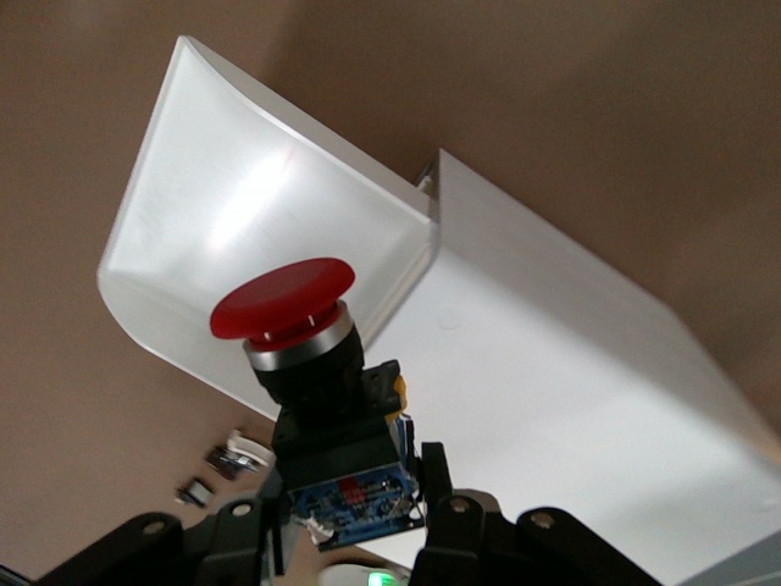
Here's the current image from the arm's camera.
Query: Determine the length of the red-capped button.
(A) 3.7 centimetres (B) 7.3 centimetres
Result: (A) 3.7 centimetres
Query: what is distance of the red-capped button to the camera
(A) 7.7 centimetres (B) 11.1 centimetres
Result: (B) 11.1 centimetres
